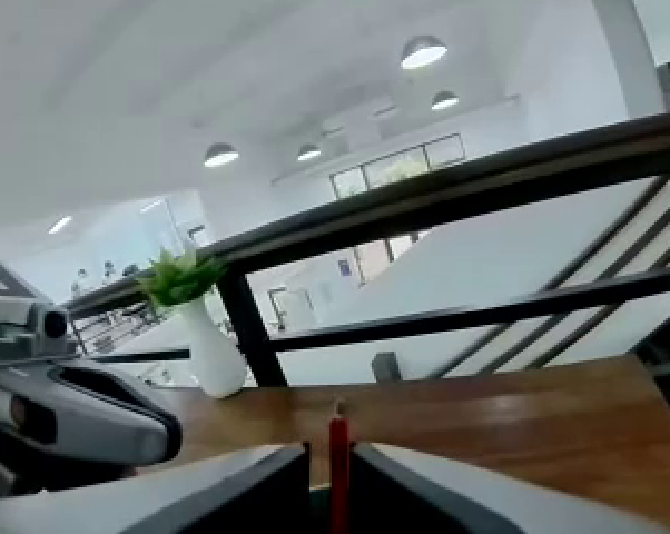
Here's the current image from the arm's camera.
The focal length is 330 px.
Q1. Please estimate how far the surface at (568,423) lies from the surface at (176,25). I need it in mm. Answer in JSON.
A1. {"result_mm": 4701}

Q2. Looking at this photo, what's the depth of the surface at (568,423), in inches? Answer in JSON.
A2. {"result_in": 12.0}

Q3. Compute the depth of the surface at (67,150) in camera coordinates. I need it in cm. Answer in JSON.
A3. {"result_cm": 418.4}

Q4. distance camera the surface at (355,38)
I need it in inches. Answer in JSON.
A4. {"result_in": 179.7}

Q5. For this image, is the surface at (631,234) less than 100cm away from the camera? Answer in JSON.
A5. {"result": false}

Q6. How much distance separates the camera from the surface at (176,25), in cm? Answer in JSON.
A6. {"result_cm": 324.4}

